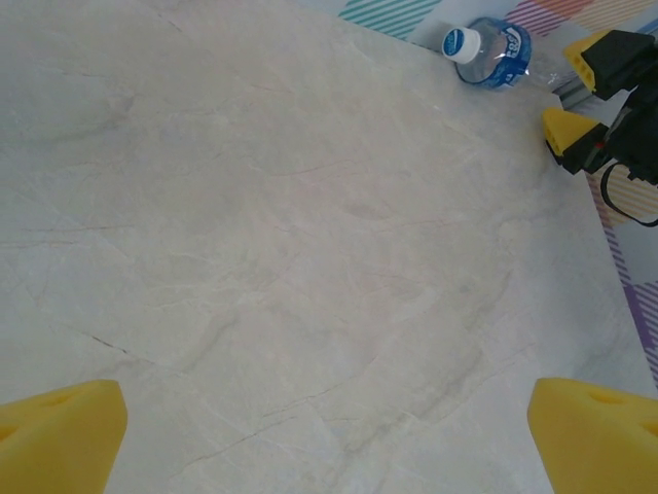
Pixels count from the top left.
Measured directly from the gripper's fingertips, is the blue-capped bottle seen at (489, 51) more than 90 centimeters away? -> No
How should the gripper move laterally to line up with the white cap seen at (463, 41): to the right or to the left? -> right
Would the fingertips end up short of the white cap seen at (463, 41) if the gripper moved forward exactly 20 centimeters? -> Yes
